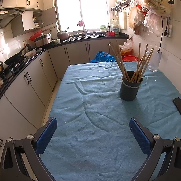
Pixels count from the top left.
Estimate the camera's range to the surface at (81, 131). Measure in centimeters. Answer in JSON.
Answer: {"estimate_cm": 26}
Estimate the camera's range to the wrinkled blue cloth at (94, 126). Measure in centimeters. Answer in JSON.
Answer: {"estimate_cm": 27}
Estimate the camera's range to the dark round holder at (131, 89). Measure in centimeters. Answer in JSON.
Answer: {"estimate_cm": 29}
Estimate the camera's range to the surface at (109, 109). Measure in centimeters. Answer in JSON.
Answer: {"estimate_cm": 32}
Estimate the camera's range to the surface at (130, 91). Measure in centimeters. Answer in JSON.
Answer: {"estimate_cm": 30}
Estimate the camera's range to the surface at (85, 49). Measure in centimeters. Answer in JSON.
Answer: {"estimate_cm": 137}
